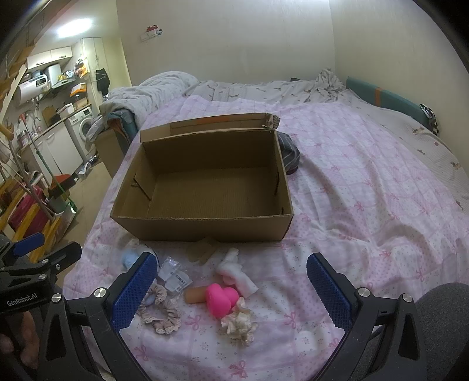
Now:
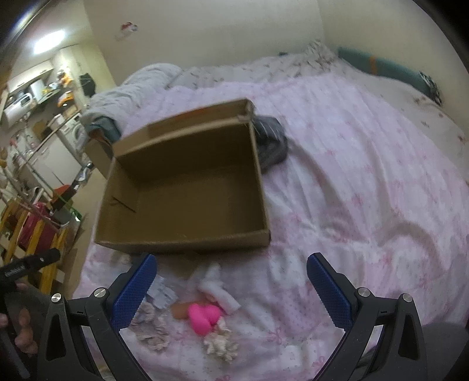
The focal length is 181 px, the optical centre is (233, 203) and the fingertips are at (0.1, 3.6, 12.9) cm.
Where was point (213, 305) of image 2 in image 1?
[231, 288]
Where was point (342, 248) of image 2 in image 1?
[347, 243]
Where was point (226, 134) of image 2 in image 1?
[251, 137]
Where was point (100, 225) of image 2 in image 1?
[118, 202]
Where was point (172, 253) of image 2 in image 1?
[186, 240]
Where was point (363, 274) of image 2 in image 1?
[367, 263]
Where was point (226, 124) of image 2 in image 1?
[251, 129]
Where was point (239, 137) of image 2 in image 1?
[262, 141]
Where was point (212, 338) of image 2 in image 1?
[230, 319]
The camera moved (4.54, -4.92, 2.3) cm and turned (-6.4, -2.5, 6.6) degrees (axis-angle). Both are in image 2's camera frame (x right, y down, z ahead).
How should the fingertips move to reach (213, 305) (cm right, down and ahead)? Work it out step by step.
Same point in image 1: (231, 288)
Lens distortion: too large to triangulate
Depth ≈ 21.2 cm
Right of the camera ≈ -2.6 cm
Down from the camera ≈ 13.6 cm
Offset = (right, down, depth) - fingertips = (-2.6, 13.6, 21.2) - (0.1, 3.6, 12.9) = (-2.7, 10.0, 8.3) cm
Would the fingertips close on that exact spot? no
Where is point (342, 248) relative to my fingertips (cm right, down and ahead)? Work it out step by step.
Same point in image 1: (347, 243)
Lens distortion: too large to triangulate
Depth ≈ 21.5 cm
Right of the camera ≈ 15.4 cm
Down from the camera ≈ 6.4 cm
Offset = (right, down, depth) - fingertips = (15.4, 6.4, 21.5) - (0.1, 3.6, 12.9) = (15.3, 2.8, 8.6) cm
Would the fingertips close on that exact spot? no
